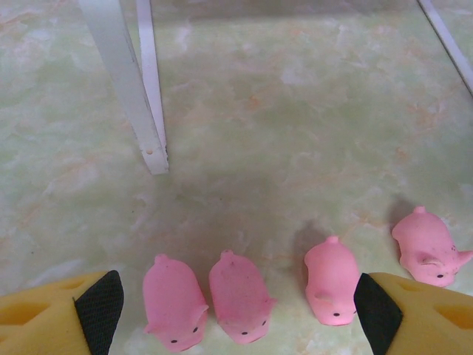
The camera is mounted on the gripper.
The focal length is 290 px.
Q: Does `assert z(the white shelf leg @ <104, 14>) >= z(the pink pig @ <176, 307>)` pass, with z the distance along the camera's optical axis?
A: No
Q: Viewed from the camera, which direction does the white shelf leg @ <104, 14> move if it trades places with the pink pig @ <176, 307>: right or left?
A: Right
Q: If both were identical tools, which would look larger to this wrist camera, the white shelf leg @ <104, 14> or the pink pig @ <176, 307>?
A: The white shelf leg
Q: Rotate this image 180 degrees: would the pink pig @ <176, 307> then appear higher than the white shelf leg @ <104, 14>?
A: Yes
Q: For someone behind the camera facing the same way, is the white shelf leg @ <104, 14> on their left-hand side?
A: Yes
